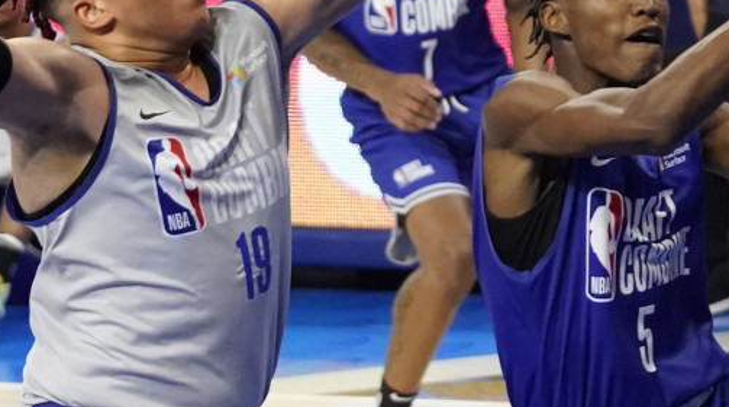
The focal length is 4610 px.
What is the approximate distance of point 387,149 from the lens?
12.3 meters

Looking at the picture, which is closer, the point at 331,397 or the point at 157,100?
the point at 157,100

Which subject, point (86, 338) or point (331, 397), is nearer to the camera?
point (86, 338)

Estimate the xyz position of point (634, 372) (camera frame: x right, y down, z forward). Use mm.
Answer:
(455, 287, 7787)

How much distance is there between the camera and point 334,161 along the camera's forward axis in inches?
662

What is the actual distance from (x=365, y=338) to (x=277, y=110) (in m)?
8.50

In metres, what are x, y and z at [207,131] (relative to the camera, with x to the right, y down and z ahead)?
(-0.24, -0.11, 7.19)

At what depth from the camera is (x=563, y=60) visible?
8232mm

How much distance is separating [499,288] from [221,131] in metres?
0.96

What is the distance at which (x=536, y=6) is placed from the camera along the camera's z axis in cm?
836

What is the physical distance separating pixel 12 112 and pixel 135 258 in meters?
0.41

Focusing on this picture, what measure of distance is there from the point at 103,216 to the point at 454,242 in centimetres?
484

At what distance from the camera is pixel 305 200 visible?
17.0 meters

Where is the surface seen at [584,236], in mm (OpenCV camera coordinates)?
(376, 57, 7871)

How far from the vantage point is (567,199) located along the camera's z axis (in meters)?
7.92

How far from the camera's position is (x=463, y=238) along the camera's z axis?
11.9m

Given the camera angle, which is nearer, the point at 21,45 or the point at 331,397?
the point at 21,45

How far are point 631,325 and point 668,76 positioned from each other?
837 mm

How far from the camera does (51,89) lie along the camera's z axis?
6.87 m

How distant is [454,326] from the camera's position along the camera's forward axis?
53.8 feet

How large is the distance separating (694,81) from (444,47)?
590 cm
